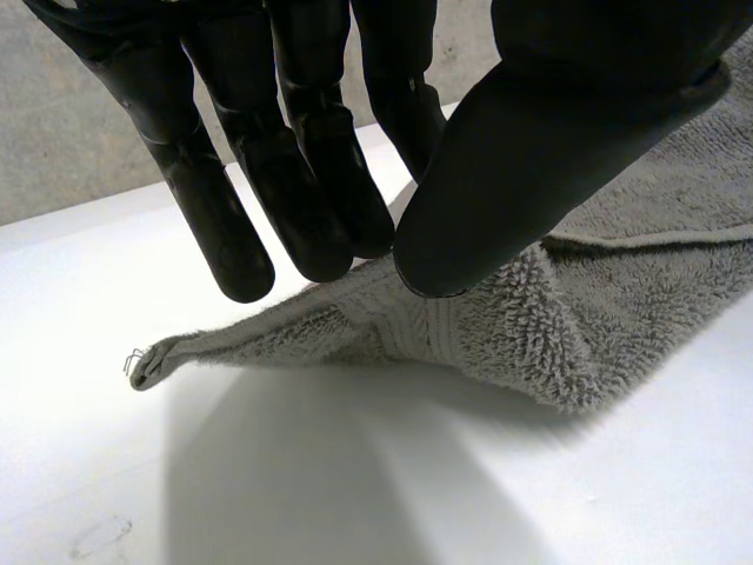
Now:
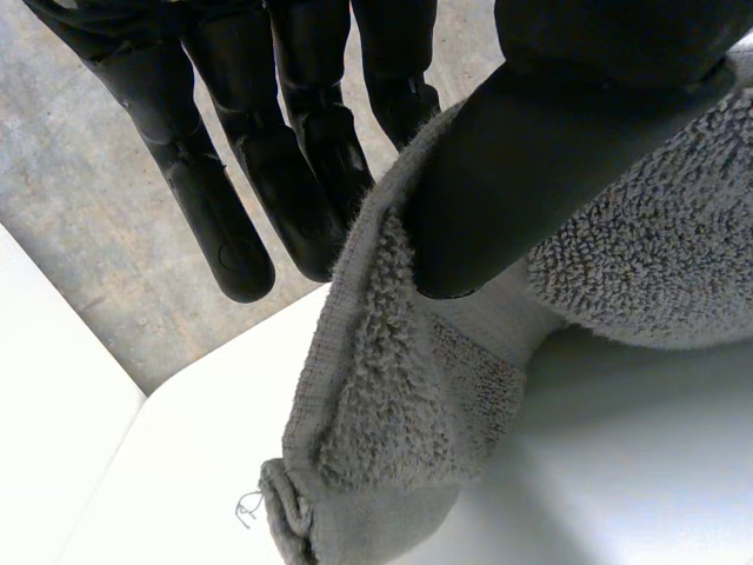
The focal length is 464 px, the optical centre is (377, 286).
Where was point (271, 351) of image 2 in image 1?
[50, 237]
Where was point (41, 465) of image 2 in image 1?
out of view
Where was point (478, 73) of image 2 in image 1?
hidden
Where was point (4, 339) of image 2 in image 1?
out of view
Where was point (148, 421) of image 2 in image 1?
out of view
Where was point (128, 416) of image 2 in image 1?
out of view
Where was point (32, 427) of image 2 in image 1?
out of view
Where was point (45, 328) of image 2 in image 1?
out of view
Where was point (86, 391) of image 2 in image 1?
out of view
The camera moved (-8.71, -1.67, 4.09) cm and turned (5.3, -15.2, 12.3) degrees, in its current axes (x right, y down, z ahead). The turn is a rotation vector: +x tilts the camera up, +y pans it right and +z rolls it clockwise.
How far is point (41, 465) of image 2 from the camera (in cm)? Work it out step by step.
Match in image 1: out of view, so can't triangulate
Depth by eye ≈ 40.3 cm
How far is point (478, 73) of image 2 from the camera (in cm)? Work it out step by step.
Match in image 1: hidden, so can't triangulate
Depth by eye ≈ 62.2 cm
